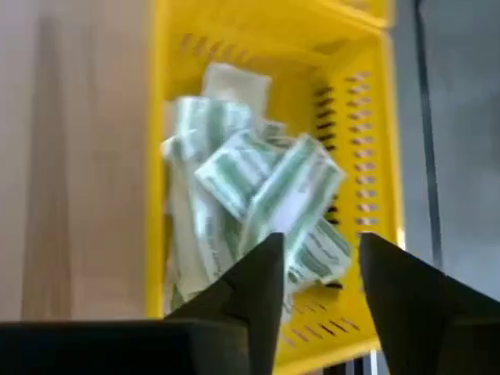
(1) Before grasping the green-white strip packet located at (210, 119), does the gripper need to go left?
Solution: yes
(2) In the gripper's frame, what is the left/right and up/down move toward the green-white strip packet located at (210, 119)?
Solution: To line the gripper up with the green-white strip packet located at (210, 119) in its own frame, it should move 4.5 cm to the left and 3.4 cm up.
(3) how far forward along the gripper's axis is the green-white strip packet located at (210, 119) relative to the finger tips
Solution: Measured along the approach axis, the fingertips are short of the green-white strip packet located at (210, 119) by 4.3 cm.
